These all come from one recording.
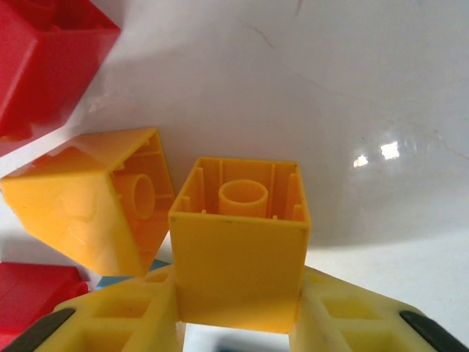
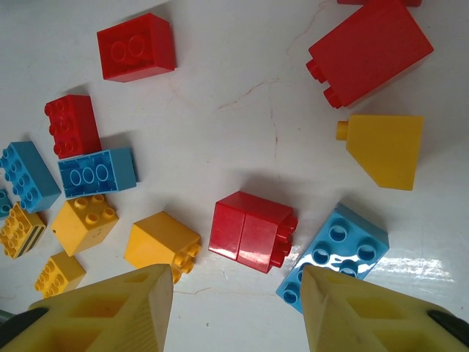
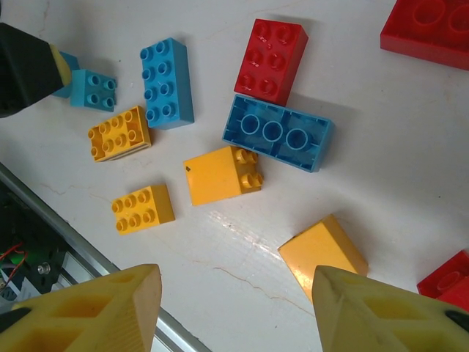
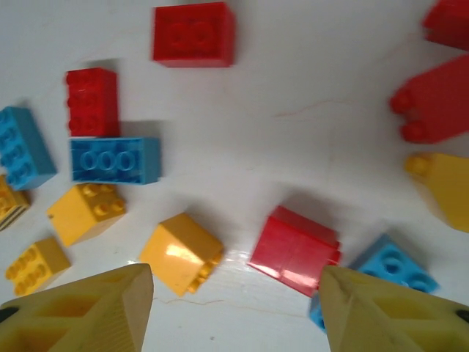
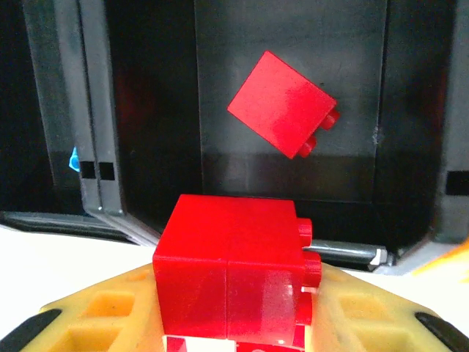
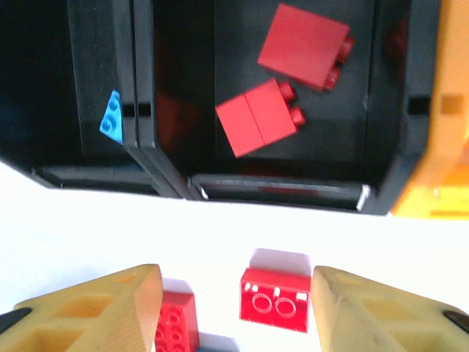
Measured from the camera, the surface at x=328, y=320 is 8cm away.
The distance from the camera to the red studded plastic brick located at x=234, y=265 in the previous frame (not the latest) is 7cm.
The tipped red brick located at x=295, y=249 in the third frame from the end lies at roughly 15cm from the camera.
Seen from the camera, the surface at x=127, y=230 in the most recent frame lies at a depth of 25cm.
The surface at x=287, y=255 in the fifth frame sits 7cm from the camera.
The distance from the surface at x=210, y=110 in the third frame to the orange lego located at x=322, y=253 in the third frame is 13cm.
